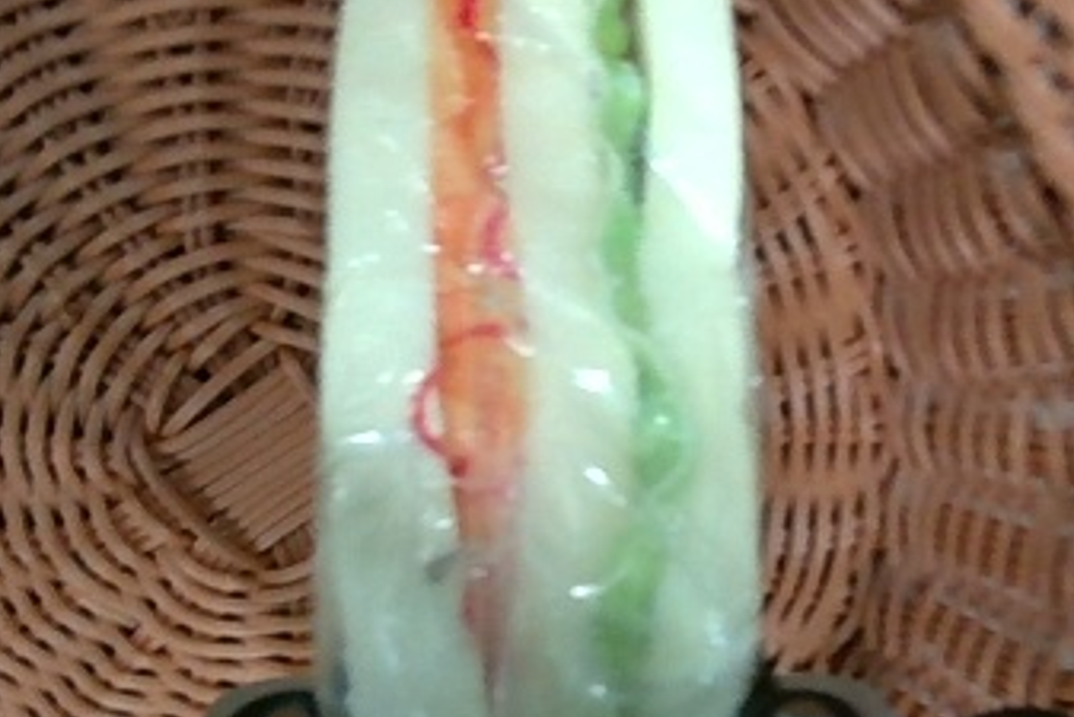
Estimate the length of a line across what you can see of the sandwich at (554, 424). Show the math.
Physical size ≈ 4.5 cm
Opposite edges: (319, 430), (752, 419)
Size in the image = √((752 - 319)² + (430 - 419)²) = 433 px
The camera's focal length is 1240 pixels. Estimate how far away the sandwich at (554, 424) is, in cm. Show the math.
Distance from the camera = focal length · physical size / size in the image = 1240 · 4.5 / 433 = 12.9 cm
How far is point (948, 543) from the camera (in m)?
0.211
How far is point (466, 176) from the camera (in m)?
0.131
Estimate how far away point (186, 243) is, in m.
0.214
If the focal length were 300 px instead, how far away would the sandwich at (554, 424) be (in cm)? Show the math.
Distance from the camera = focal length · physical size / size in the image = 300 · 4.5 / 433 = 3.1 cm
